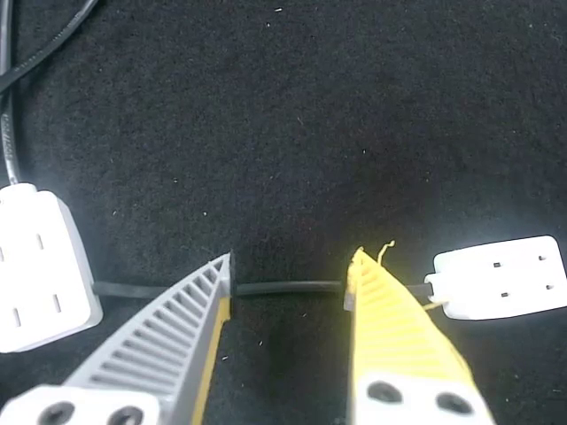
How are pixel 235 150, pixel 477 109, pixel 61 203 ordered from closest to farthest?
pixel 61 203, pixel 235 150, pixel 477 109

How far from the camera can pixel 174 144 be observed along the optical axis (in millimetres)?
182

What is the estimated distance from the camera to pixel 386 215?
18.7 cm

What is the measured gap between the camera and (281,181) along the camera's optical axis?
184mm

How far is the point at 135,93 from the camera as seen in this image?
0.616 feet

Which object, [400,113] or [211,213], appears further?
[400,113]

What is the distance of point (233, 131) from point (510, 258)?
132 mm

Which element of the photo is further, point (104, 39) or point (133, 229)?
point (104, 39)

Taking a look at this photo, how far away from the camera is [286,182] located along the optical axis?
0.185 m

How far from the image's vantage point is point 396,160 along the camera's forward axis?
197 millimetres

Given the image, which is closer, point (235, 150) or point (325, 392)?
point (325, 392)

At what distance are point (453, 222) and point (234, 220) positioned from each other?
0.337ft

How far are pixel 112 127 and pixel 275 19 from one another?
10.2 cm

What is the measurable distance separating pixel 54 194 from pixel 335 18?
6.52 inches

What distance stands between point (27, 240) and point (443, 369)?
138mm

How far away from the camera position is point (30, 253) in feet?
0.466

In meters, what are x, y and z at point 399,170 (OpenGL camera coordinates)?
(0.061, 0.018, -0.195)

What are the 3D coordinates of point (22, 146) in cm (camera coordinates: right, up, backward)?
(-10.7, 2.6, -17.2)

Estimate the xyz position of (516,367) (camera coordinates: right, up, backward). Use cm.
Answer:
(10.5, -6.9, -17.4)

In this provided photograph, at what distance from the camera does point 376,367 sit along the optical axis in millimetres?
85

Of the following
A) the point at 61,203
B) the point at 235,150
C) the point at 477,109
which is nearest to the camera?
the point at 61,203

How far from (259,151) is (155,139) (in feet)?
0.154

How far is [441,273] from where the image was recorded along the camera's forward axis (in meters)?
0.169
